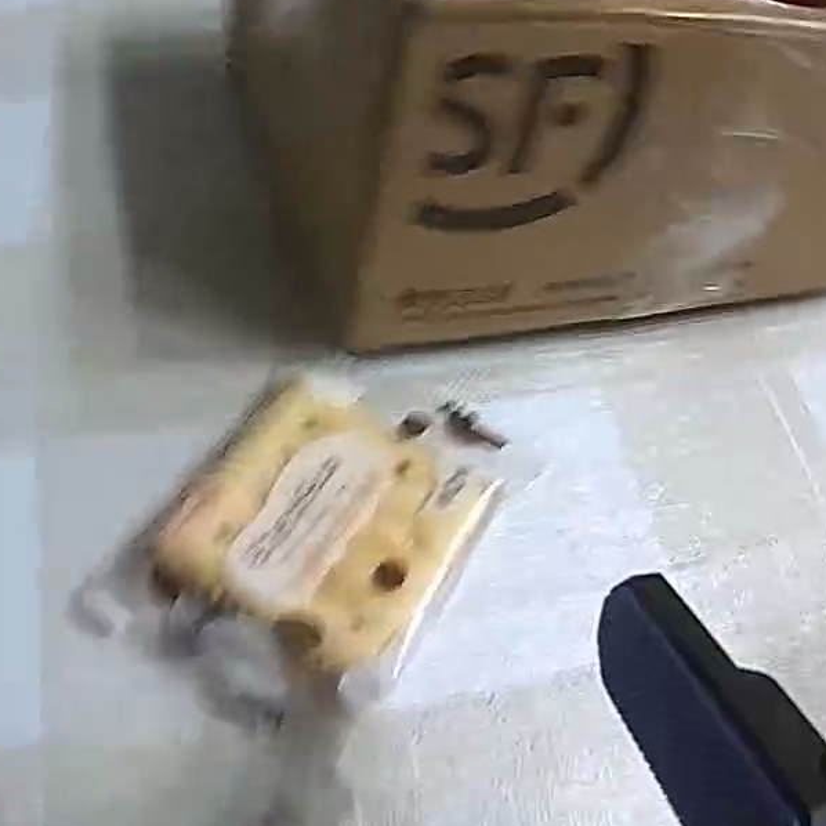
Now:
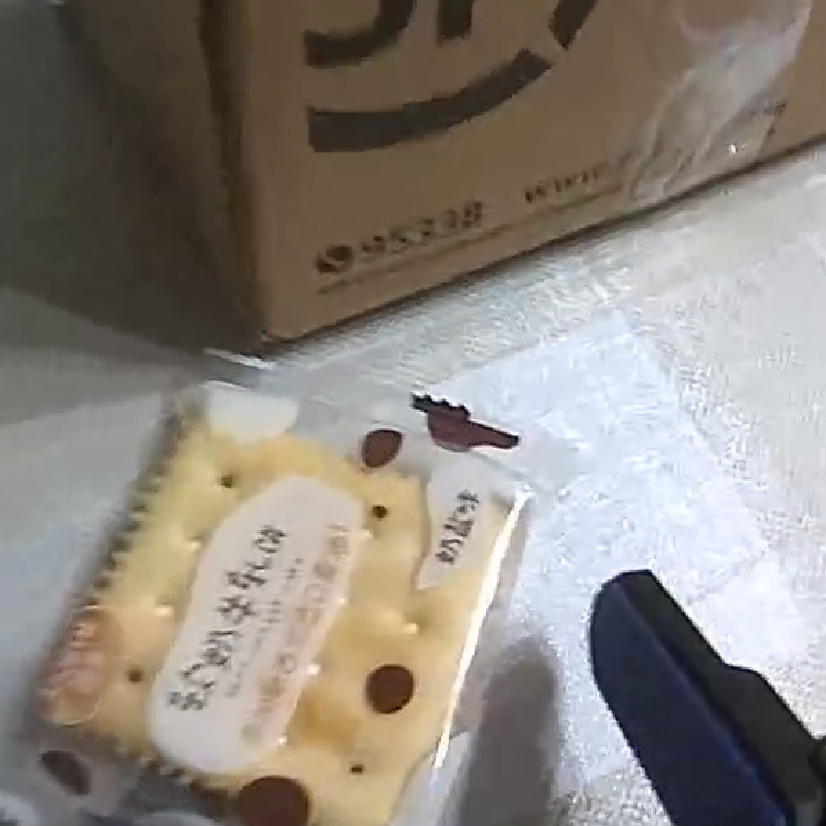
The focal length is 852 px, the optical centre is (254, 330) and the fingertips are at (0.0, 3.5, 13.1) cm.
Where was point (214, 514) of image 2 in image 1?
[295, 443]
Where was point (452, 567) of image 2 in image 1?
[442, 511]
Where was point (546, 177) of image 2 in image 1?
[561, 278]
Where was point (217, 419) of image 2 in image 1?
[311, 383]
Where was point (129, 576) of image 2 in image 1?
[233, 468]
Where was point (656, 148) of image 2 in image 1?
[645, 276]
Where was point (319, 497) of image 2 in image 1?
[367, 449]
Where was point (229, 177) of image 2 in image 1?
[360, 225]
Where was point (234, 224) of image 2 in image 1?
[353, 257]
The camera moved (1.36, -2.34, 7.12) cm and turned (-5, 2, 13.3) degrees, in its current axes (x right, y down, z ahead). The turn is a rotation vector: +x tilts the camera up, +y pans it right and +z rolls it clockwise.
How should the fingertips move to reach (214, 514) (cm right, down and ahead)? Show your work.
In image 1: (295, 443)
Lens distortion: small
With the camera's turn undone = (295, 443) rotated by (5, -2, -13.3) degrees = (281, 360)
Disparity in y = 360 - 514 = -154 px
Pixels from centre = 360 - 330 = 30 px
Depth = (focal length * move down - pixels from centre * move ahead) / disparity = (852 * (-2.34) - 30 * 7.12) / (-154) = (-1993.68 - 213.6) / (-154) = -2207.28 / (-154) = 14.3 cm
Right of the camera = (x - centre x) * depth / focal length = (214 - 254) * 14.3 / 852 = -0.7 cm
Down from the camera = (y - centre y) * depth / focal length = (514 - 330) * 14.3 / 852 = 3.1 cm
From the fingertips = (right, down, depth) - fingertips = (-0.7, 3.1, 14.3) - (0.0, 3.5, 13.1) = (-0.7, -0.4, 1.2) cm
If I closed now, would that point be between the fingertips? maybe
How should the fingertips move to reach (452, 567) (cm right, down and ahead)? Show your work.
In image 1: (442, 511)
Lens distortion: small
With the camera's turn undone = (442, 511) rotated by (5, -2, -13.3) degrees = (436, 391)
Disparity in y = 391 - 567 = -176 px
Pixels from centre = 391 - 330 = 61 px
Depth = (focal length * move down - pixels from centre * move ahead) / disparity = (852 * (-2.34) - 61 * 7.12) / (-176) = (-1993.68 - 434.32) / (-176) = -2428 / (-176) = 13.8 cm
Right of the camera ~ 3.4 cm
Down from the camera ~ 4.0 cm
From the fingertips = (right, down, depth) - fingertips = (3.4, 4.0, 13.8) - (0.0, 3.5, 13.1) = (3.4, 0.5, 0.7) cm
If I closed now, would that point be between the fingertips? maybe
